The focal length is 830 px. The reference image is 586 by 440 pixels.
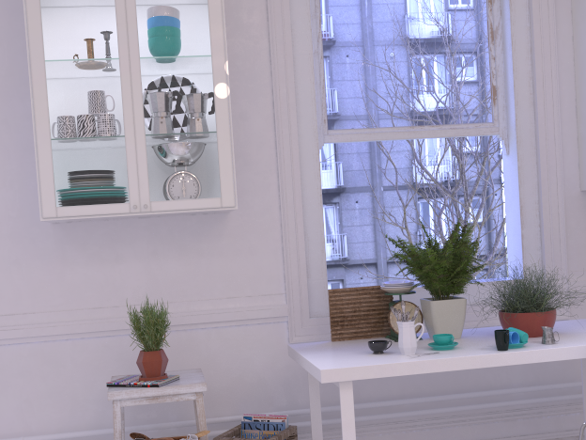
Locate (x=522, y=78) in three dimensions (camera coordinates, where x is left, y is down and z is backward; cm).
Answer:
(-116, -71, -427)

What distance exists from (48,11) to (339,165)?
429cm

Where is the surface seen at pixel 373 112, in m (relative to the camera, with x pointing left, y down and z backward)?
(-0.41, -0.54, -4.25)

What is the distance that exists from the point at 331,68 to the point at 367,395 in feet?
5.37

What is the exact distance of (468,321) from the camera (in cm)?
415

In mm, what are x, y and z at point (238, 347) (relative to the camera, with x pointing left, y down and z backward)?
(263, 609, -3957)

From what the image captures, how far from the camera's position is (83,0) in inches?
137

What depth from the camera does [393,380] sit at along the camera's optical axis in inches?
161

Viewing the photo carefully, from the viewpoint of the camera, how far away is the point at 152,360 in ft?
11.1

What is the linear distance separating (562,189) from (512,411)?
3.77ft

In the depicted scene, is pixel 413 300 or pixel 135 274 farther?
pixel 413 300

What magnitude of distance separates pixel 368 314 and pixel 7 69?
198 cm

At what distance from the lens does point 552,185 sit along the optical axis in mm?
4239

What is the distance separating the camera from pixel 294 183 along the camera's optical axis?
4023 millimetres

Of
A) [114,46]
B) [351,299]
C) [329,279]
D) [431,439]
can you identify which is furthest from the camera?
[329,279]

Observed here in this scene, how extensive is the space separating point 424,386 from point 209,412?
3.52 ft

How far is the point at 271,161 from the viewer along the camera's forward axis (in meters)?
4.01

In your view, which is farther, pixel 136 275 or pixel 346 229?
pixel 346 229

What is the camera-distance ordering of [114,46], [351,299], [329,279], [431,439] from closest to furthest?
[114,46]
[351,299]
[431,439]
[329,279]

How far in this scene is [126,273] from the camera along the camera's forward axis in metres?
3.88

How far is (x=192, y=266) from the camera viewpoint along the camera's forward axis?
3930 millimetres

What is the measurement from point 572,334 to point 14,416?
2.51 metres

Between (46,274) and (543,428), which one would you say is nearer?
(46,274)
